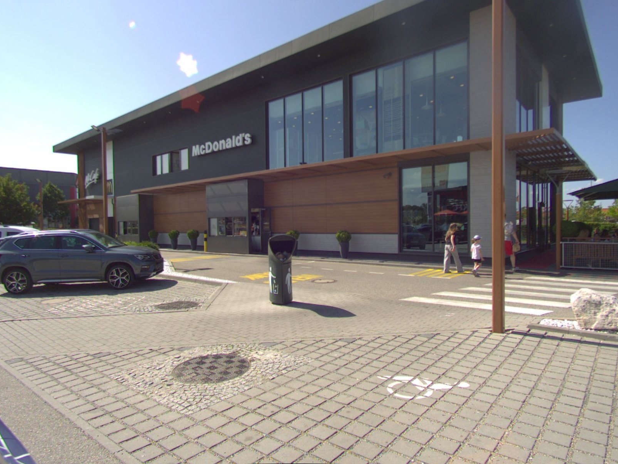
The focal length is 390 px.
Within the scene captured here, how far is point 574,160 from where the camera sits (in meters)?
16.5

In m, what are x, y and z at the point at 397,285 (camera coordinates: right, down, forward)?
(2.28, 1.34, 10.07)

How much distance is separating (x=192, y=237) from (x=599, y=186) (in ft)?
64.6

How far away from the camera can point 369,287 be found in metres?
9.79

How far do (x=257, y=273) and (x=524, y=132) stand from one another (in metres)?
9.20

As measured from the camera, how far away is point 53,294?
9842 millimetres

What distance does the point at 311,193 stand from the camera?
18.3 metres

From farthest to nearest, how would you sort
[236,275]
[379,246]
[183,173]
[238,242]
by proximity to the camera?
[183,173] > [238,242] > [379,246] > [236,275]

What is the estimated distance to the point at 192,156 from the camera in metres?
24.0

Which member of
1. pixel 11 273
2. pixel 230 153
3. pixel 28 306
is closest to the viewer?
pixel 28 306

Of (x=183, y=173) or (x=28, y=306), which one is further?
(x=183, y=173)

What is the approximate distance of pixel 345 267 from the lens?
14.4m

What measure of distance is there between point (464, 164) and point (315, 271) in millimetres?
6804

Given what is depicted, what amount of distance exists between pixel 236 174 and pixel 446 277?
14.0 m

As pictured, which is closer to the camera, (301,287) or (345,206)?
(301,287)

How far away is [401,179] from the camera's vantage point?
51.2 ft

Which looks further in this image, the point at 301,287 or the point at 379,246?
the point at 379,246

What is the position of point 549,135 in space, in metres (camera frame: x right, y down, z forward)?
(7.04, -2.77, 11.55)

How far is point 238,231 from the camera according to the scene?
73.6 ft

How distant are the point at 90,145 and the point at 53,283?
27329 millimetres

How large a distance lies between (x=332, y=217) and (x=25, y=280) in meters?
11.6

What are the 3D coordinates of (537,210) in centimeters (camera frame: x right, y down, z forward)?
(1040, -97, 1794)

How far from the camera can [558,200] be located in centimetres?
1211
